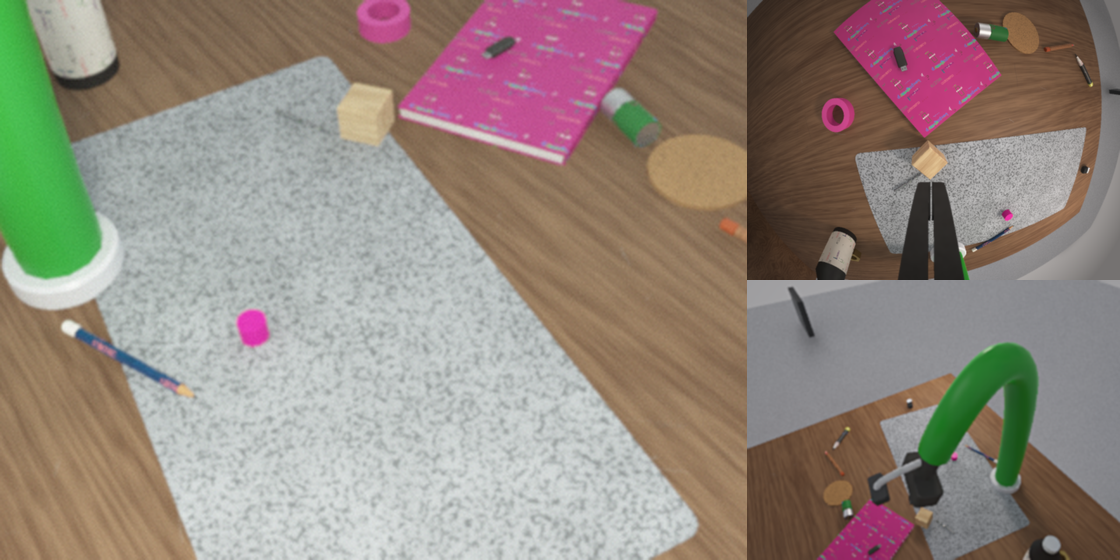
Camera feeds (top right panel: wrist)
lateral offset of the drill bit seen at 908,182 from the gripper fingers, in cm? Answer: Left by 4.0 cm
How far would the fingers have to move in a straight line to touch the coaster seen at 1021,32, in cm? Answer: Approx. 28.9 cm
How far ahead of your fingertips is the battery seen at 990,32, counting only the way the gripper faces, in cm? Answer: Approx. 16.5 cm
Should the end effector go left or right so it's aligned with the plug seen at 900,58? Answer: Left
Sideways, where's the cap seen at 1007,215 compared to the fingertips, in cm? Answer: Right by 16.5 cm
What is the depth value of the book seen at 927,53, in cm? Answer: Approx. 19.0 cm
